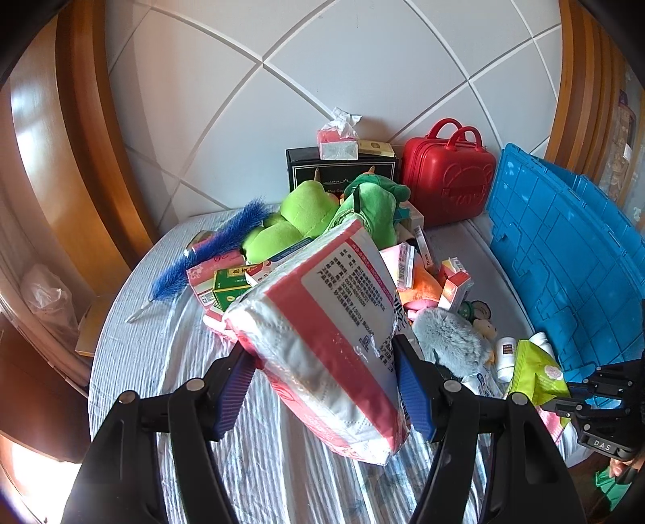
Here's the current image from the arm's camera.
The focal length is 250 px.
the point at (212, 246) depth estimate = 44.8 cm
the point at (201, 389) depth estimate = 7.0 cm
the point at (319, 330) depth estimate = 8.6 cm
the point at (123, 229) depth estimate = 59.7 cm
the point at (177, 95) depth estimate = 45.1 cm
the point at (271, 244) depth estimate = 42.9 cm
